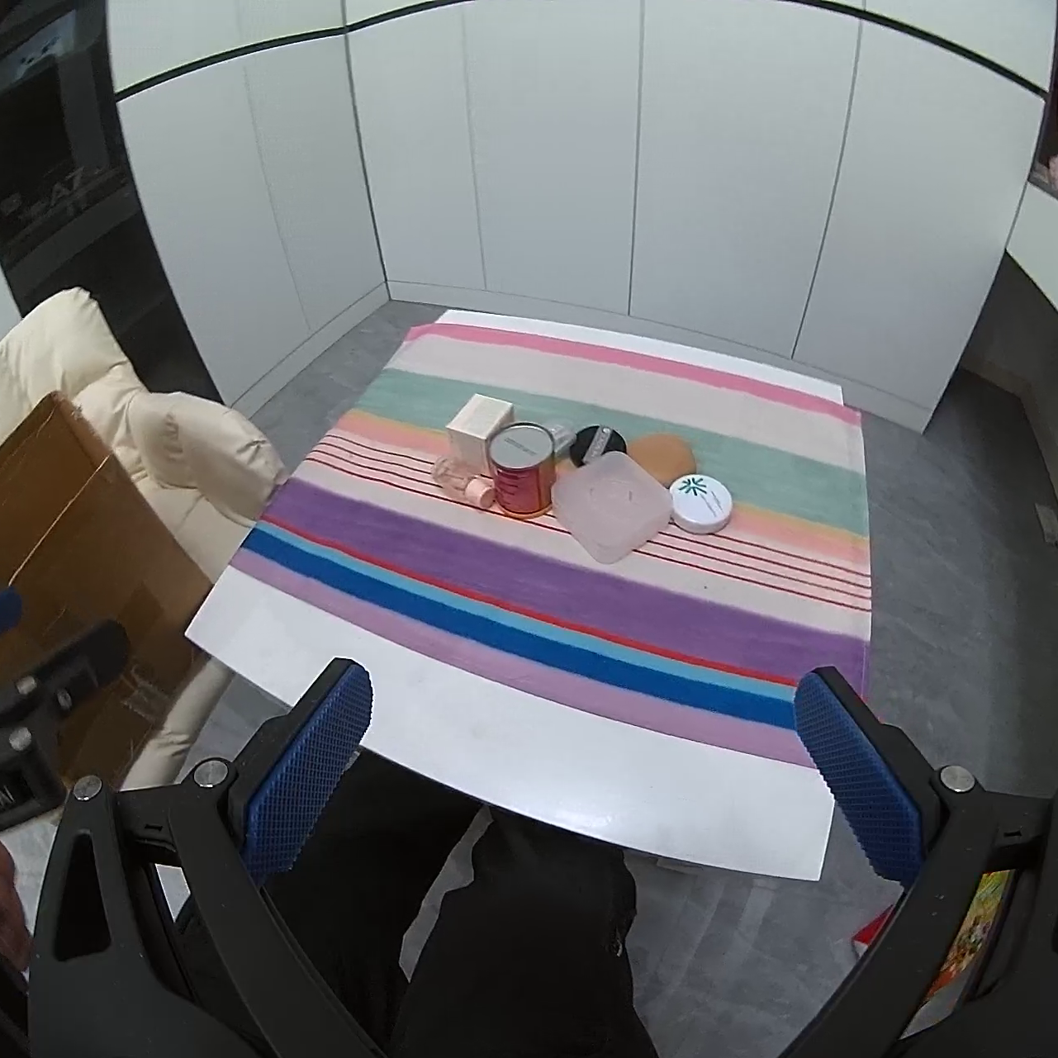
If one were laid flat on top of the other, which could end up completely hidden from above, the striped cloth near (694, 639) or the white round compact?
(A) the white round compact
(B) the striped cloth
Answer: (A)
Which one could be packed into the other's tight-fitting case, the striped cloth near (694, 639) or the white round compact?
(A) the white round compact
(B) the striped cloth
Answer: (A)
